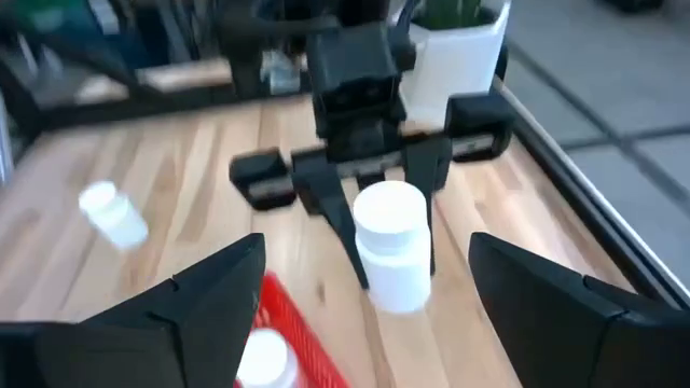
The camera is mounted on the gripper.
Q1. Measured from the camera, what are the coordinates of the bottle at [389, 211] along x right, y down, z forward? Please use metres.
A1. (0.022, 0.009, 0.165)

